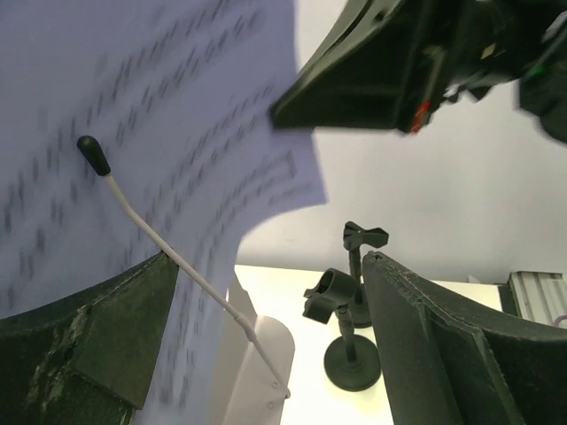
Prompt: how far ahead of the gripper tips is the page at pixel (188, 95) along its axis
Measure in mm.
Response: 65 millimeters.

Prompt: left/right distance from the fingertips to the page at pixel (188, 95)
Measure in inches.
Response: Left 1.5 inches.

